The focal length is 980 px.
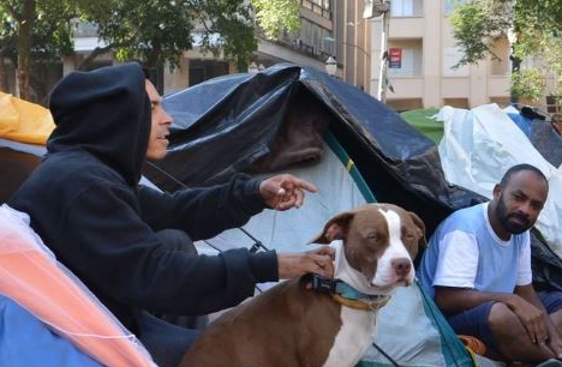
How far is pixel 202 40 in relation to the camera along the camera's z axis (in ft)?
99.9

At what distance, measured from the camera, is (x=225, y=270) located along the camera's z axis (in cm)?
279

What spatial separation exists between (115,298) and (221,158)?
8.91 feet

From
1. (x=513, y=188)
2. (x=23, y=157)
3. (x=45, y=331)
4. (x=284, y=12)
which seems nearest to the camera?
(x=45, y=331)

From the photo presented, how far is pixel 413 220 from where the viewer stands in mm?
3597

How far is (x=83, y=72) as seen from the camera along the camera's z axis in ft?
10.5

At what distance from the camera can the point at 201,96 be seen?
6.06 meters

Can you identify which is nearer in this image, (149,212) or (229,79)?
(149,212)

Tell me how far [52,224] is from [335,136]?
9.76 ft

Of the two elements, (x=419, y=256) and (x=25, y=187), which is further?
(x=419, y=256)

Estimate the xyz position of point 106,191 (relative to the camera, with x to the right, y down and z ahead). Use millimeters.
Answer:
(-507, 23, 2818)

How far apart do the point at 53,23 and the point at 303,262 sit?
79.6 ft

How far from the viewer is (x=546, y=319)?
5.35 meters

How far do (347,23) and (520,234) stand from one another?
53004 mm

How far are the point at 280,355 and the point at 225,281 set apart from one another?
69cm

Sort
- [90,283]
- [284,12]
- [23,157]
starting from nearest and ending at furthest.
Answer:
[90,283] → [23,157] → [284,12]

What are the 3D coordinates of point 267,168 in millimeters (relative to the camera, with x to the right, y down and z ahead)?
(-80, -86, 5599)

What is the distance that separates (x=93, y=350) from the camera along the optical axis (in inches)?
98.6

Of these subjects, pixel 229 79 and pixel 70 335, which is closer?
pixel 70 335

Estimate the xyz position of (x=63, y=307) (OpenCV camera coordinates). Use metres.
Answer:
(-0.57, 0.33, 2.54)

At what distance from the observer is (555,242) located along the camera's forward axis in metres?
8.19

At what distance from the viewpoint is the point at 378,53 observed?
44070 mm

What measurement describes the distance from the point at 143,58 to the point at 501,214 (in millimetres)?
24497
